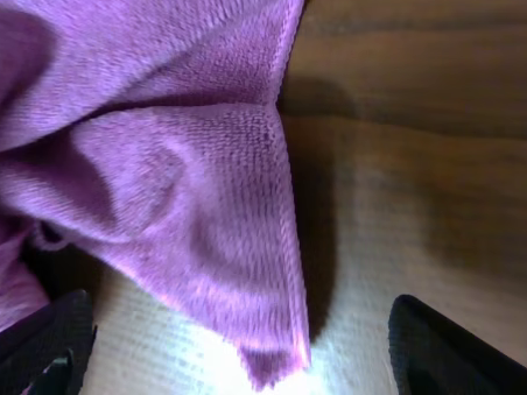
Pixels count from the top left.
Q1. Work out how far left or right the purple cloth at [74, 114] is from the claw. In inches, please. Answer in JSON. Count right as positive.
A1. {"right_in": -2.2}

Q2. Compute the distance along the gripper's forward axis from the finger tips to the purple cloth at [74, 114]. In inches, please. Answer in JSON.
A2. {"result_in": 2.2}

